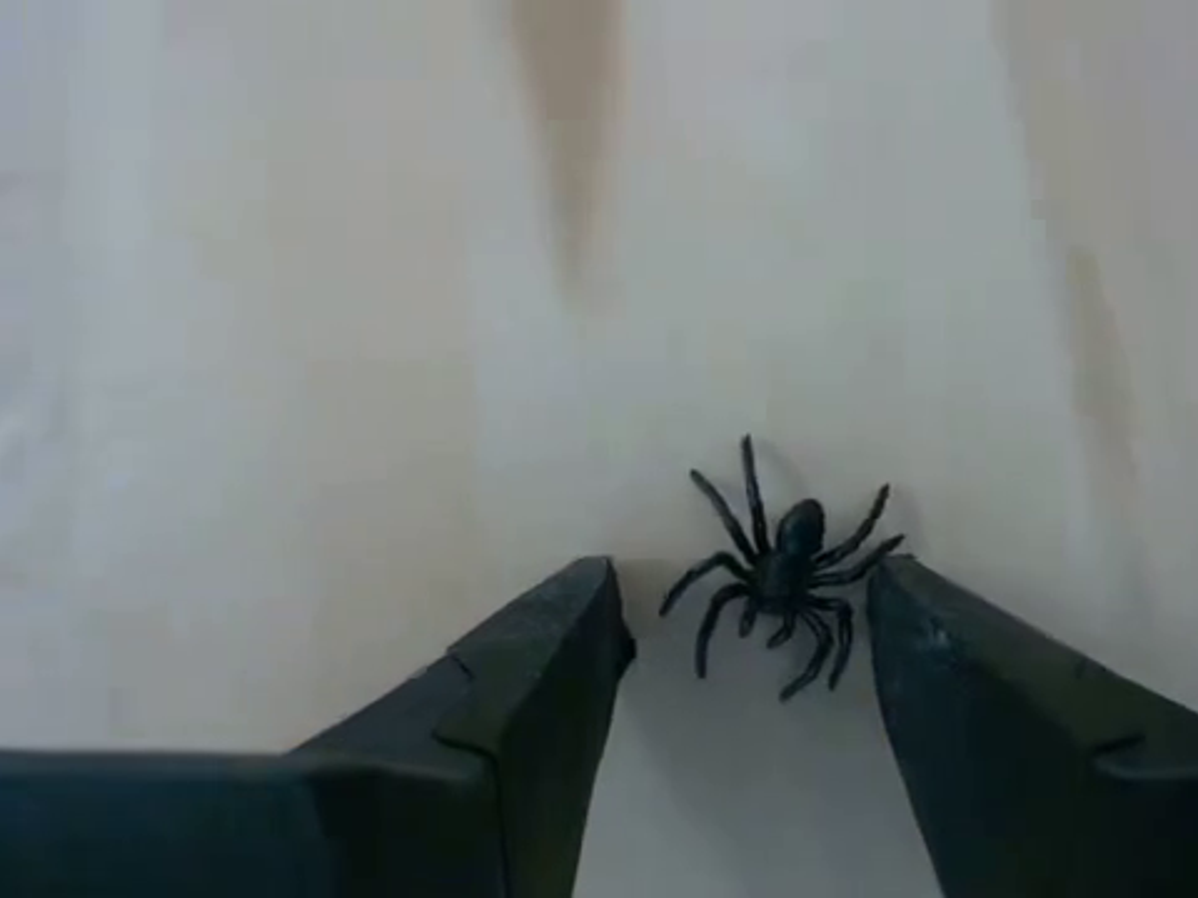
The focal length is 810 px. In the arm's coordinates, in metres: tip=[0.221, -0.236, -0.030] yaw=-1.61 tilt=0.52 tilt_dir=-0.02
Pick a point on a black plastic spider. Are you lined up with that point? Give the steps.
Black plastic spider: pixel (784, 572)
Going straight down, the gripper lands at: (746, 597)
Error right in the picture: about 0.004 m
Error up in the picture: about 0.003 m
Picture right, in the arm's axes = (cos(yaw), sin(yaw)) = (cos(-1.61), sin(-1.61)) = (-0.039, -0.999)
Picture up, in the arm's axes = (-sin(yaw), cos(yaw)) = (0.999, -0.039)
Move = error right * picture right + error up * picture up = 0.004 * (-0.039, -0.999) + 0.003 * (0.999, -0.039) = (0.003, -0.004) m
New position = tip + move = (0.221, -0.236) + (0.003, -0.004) = (0.224, -0.240) m
Length of the move = sqrt(0.003^2 + (-0.004)^2) = 0.005 m
Lined up (within 0.02 m)? 0.005 < 0.02, so yes
